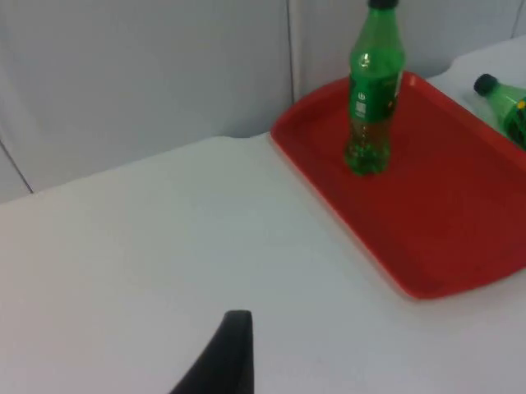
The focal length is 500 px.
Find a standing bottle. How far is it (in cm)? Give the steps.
Location: (371, 90)
Endpoints: (348, 85), (399, 89)
Span in the image = sqrt((399 - 348)^2 + (89 - 85)^2) = 51 px
True span ≈ 5.6 cm
Distance = focal length * true span / span in the image = 500 * 5.6 / 51 = 54.9 cm
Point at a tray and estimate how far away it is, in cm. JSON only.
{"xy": [445, 213], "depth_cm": 60.6}
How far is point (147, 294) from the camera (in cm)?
57.1
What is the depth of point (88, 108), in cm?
64.3
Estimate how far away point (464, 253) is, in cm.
56.6
